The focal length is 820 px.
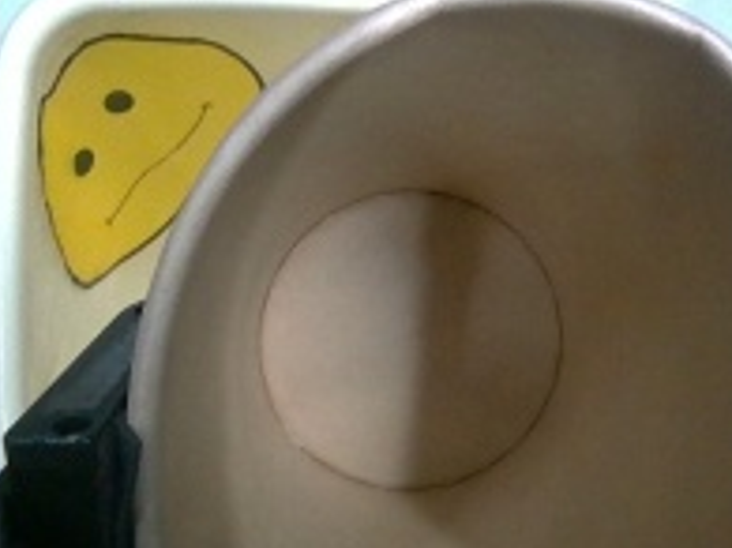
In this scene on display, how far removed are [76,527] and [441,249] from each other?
7.5 centimetres

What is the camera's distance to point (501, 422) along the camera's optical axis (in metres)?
0.134

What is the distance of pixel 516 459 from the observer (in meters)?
0.132

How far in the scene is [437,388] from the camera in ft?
0.438

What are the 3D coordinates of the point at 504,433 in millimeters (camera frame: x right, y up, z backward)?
(23, -27, -135)

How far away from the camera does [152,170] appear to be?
0.259 meters

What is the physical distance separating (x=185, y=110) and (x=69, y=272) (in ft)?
0.188

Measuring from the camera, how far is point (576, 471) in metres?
0.113

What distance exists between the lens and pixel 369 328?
13.1 centimetres

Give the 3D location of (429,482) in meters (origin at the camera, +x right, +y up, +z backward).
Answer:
(0.011, -0.035, -0.136)

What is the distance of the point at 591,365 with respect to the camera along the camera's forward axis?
0.386 feet

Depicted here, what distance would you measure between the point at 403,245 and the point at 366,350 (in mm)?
18

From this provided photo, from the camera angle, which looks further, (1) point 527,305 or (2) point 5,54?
(2) point 5,54

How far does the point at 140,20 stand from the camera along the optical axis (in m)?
0.211

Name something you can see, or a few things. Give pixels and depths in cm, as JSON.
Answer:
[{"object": "cup", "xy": [493, 411], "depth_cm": 13.4}]
